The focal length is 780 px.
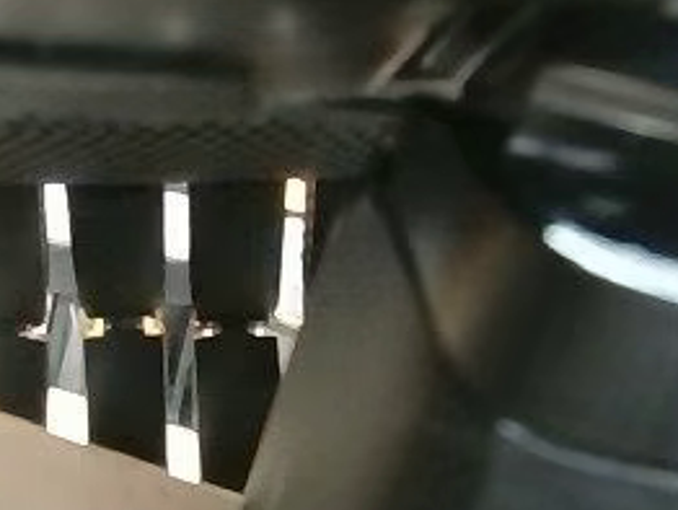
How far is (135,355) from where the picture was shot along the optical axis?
13.6 cm

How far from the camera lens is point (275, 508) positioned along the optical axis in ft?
0.224

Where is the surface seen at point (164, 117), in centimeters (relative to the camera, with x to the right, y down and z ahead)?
(-1.4, -1.1, 6.3)

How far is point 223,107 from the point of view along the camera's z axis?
62 millimetres

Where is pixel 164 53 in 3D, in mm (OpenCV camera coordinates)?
(-12, -14, 56)

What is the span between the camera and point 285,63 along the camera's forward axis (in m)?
0.059

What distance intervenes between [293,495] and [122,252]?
0.072 m

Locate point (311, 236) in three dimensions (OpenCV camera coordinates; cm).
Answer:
(-0.3, -0.2, 8.5)

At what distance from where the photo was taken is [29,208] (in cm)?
11.8

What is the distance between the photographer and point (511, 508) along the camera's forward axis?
0.183 ft

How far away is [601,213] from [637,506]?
20 millimetres

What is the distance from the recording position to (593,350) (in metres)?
0.054

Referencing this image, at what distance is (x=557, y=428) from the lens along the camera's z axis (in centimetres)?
5.5

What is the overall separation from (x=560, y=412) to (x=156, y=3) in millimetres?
37

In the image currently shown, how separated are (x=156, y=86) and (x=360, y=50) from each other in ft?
0.047

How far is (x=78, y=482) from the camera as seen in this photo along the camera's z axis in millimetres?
97
